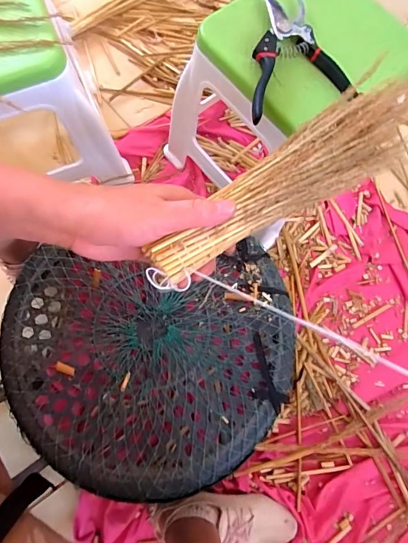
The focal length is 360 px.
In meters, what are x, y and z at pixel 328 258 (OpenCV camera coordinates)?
(0.253, -0.027, 0.743)

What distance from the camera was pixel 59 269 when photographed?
0.474 meters

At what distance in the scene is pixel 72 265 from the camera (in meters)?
0.477

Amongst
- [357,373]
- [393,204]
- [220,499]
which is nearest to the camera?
[220,499]

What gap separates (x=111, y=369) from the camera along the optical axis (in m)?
0.455

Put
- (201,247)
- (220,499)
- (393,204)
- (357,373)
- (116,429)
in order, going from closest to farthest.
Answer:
1. (201,247)
2. (116,429)
3. (220,499)
4. (357,373)
5. (393,204)

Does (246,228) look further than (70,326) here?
No

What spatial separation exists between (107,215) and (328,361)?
1.927ft

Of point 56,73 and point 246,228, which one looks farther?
point 56,73

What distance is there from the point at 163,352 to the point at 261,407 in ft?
0.456

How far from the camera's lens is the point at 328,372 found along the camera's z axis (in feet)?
2.242

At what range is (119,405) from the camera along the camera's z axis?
446 millimetres

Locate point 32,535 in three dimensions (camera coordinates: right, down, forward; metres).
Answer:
(-0.166, 0.254, 0.361)

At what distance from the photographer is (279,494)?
24.75 inches

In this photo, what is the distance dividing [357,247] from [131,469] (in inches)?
22.90

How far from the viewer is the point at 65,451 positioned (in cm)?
42.3

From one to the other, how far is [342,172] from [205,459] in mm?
351

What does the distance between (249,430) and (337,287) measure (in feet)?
1.275

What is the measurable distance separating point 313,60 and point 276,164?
10.47 inches

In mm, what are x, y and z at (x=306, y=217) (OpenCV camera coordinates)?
(211, -113, 749)

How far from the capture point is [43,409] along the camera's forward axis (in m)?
0.429

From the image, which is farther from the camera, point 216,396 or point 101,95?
point 101,95

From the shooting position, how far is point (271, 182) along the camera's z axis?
0.916ft
